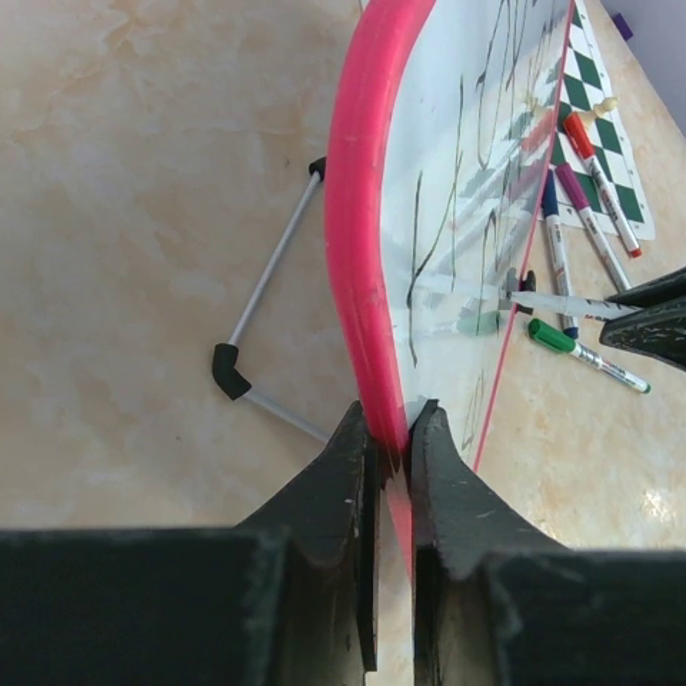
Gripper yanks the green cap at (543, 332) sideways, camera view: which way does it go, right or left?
left
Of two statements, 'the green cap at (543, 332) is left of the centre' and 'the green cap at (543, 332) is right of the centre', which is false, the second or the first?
the first
